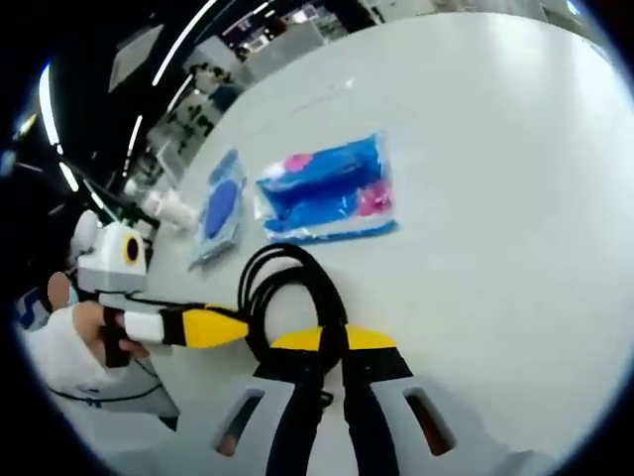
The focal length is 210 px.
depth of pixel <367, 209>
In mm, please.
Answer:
Roughly 160 mm from the viewpoint.
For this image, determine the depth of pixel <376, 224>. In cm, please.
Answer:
About 15.0 cm.
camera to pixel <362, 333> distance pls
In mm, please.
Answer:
Depth: 101 mm.
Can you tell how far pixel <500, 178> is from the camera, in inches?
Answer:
Approximately 4.5 in.
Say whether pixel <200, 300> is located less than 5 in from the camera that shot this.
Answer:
No
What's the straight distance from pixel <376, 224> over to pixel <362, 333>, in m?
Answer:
Roughly 0.079 m.
